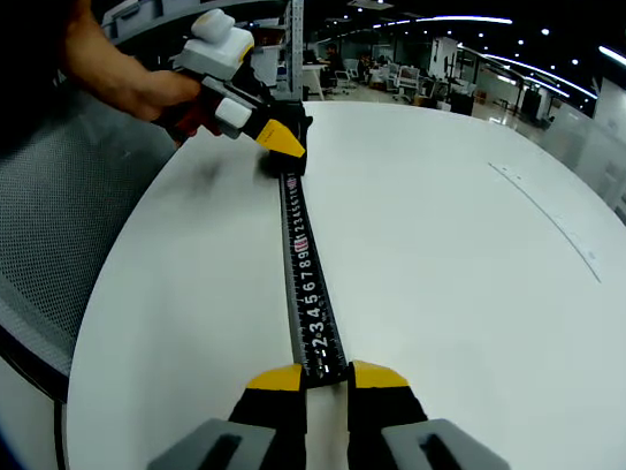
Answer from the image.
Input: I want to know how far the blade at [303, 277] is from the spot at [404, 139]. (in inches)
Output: 14.1 inches
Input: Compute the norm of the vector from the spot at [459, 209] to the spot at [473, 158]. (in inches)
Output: 8.5 inches
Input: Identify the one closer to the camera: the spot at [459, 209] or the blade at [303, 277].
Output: The blade at [303, 277]
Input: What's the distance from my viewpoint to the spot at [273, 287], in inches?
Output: 6.8 inches
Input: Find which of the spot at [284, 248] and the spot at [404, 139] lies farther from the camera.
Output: The spot at [404, 139]
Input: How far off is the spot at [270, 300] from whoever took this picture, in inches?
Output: 6.5 inches
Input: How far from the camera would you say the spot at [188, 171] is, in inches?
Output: 12.8 inches
